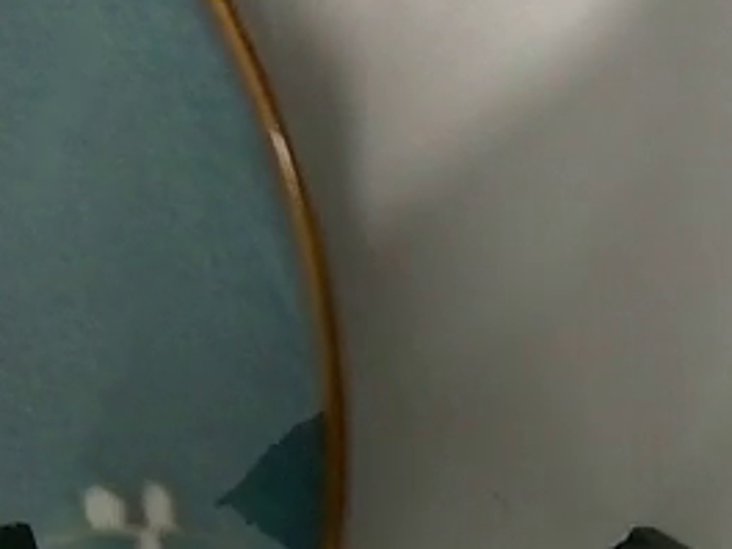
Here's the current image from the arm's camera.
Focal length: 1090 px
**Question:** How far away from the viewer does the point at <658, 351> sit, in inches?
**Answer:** 5.7 in

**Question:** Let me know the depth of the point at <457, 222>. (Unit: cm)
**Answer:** 14.8 cm

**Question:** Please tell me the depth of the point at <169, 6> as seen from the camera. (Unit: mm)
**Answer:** 145 mm

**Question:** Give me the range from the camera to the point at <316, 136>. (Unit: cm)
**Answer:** 15.0 cm

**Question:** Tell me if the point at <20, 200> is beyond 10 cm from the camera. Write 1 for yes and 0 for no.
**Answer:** 1

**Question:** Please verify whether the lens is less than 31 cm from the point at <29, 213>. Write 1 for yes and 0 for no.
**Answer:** 1

